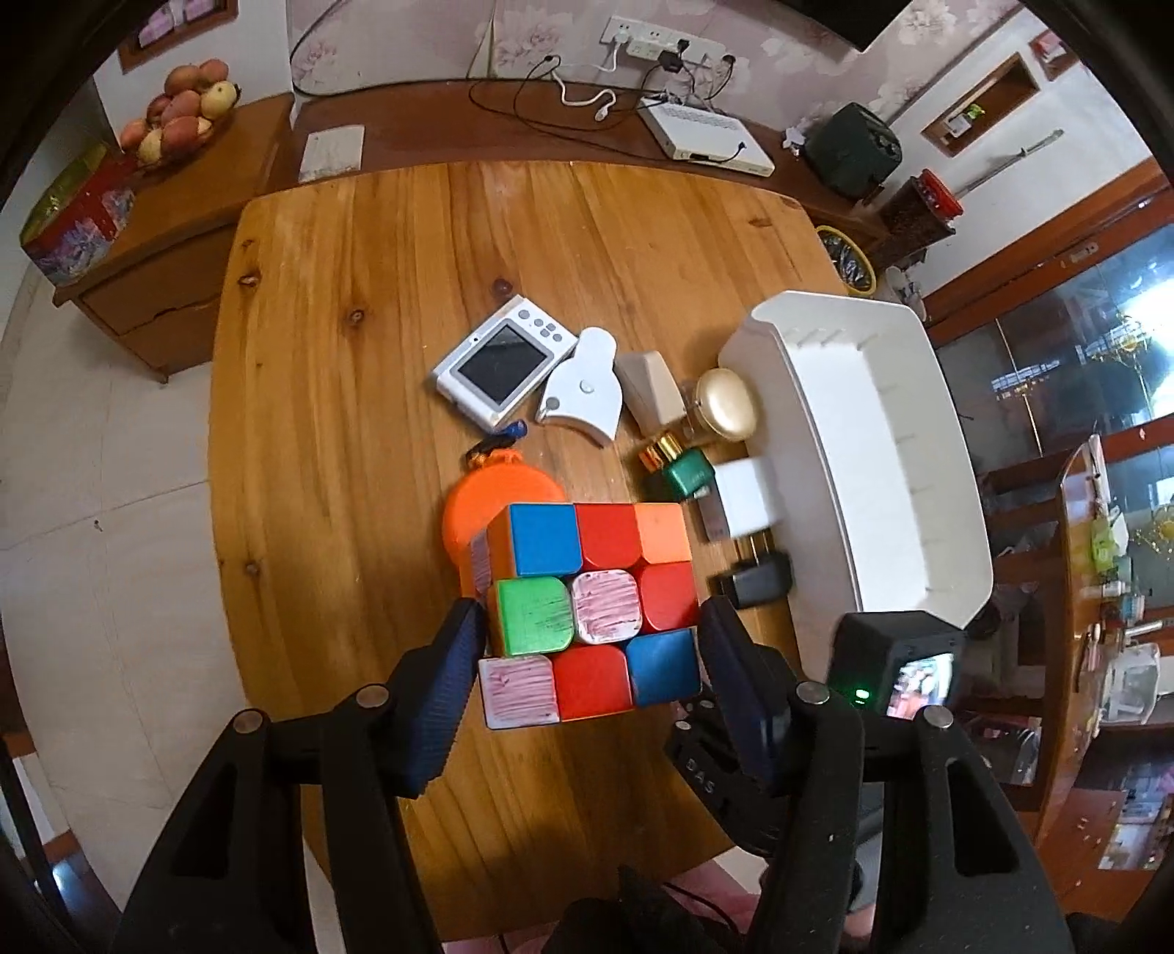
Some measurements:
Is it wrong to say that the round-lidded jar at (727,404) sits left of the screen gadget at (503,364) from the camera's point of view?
yes
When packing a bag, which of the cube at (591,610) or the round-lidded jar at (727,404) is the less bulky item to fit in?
the cube
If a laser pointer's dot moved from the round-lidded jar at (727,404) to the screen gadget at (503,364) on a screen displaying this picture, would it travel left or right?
left
